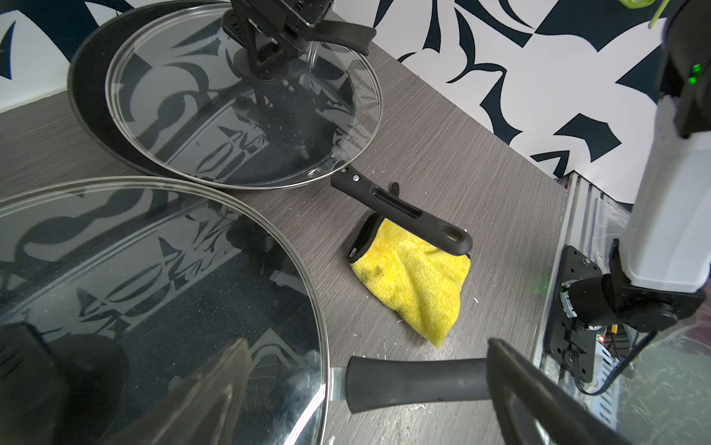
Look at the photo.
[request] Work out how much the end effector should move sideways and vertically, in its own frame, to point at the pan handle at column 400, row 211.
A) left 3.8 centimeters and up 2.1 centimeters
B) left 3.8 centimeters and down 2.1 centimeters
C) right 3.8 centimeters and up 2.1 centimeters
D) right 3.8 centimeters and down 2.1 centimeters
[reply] D)
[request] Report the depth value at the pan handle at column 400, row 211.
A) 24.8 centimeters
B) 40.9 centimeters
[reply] A)
